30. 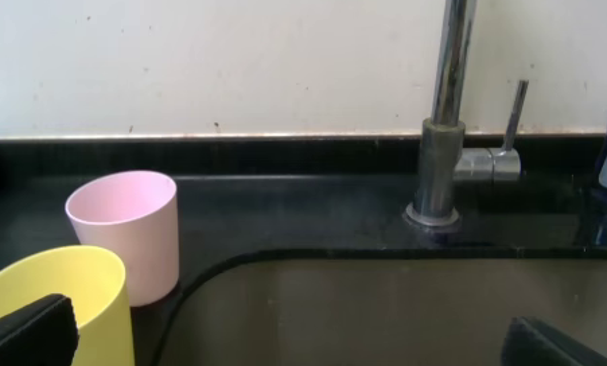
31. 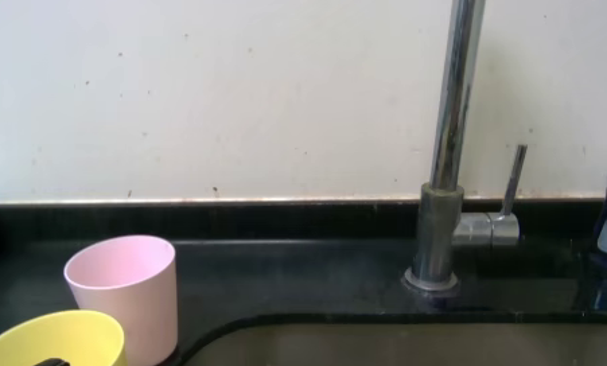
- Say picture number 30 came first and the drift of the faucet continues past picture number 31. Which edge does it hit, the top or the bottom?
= the bottom
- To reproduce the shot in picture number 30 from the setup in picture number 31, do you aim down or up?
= down
